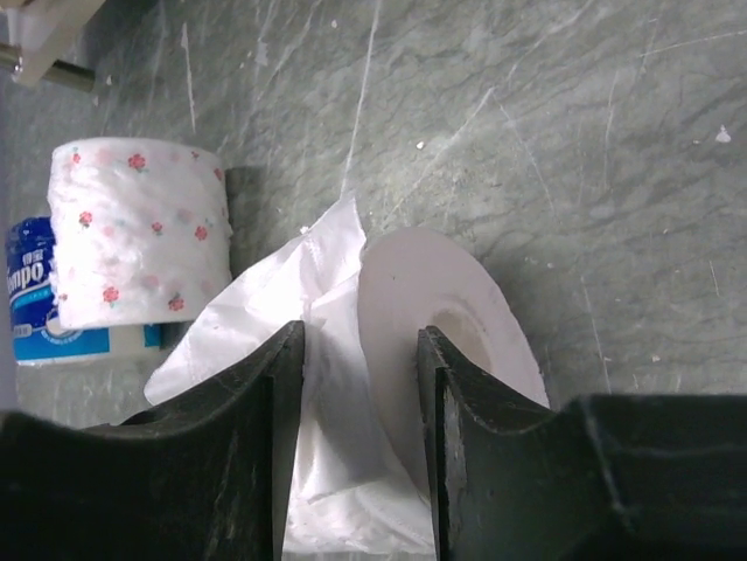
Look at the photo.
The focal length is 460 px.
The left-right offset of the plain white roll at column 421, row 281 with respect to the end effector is 16 millimeters right.
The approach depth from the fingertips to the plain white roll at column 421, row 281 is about 16 millimeters.
